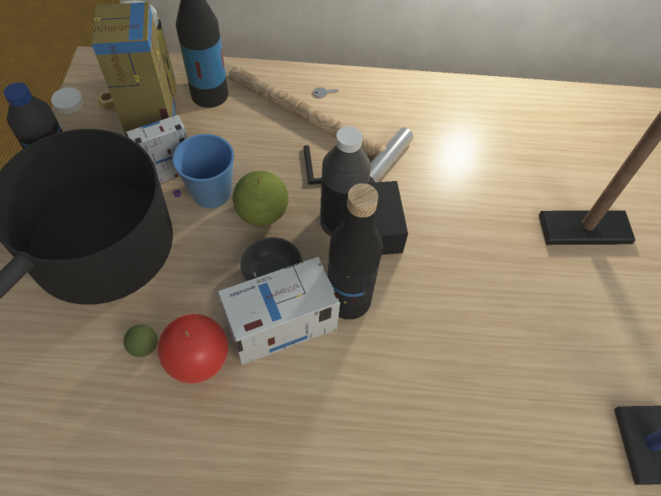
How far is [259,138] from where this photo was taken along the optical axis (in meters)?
0.94

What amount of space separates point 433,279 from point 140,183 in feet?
1.41

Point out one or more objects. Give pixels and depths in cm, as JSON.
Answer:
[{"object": "bottle", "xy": [355, 253], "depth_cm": 65.1}, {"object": "hex key", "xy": [309, 167], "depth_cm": 89.8}]

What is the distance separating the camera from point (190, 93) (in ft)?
3.21

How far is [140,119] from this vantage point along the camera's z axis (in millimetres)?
869

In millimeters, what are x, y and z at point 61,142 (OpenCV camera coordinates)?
(-351, -137, 788)

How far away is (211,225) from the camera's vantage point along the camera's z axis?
84.9cm

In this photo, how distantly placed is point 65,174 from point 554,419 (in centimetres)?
71.2

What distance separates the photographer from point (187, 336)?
0.68 m

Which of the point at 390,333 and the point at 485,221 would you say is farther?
the point at 485,221

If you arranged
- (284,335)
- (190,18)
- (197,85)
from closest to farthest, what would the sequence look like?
(284,335), (190,18), (197,85)

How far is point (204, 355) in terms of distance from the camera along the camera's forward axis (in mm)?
680

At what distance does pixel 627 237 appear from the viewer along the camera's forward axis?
2.776 ft

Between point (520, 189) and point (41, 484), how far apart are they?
2.412 ft

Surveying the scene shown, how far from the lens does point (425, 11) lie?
3.957ft

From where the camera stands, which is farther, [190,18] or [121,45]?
[190,18]

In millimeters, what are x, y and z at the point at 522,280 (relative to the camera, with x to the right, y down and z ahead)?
(261, 44, 821)

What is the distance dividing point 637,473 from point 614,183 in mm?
347
